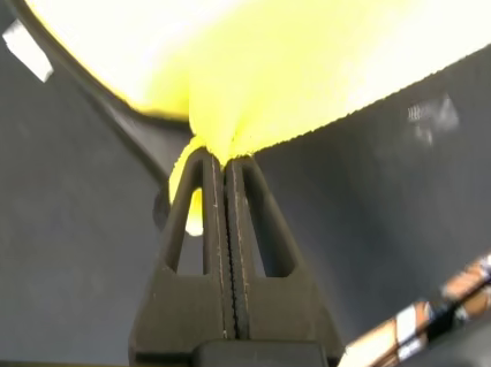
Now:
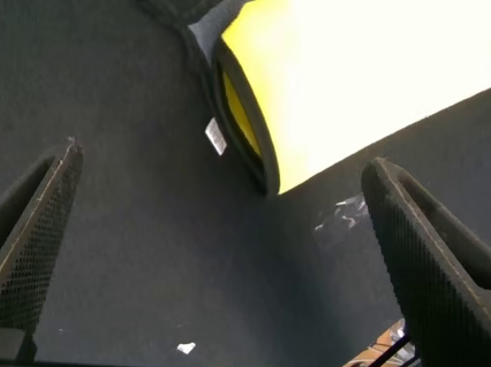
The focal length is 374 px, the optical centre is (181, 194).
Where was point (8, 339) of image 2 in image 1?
on the gripper
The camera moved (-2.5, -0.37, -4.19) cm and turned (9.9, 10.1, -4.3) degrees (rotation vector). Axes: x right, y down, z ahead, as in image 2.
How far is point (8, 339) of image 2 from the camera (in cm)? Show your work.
Same point in image 1: it moves with the camera, so can't triangulate
Estimated depth: about 6.2 cm
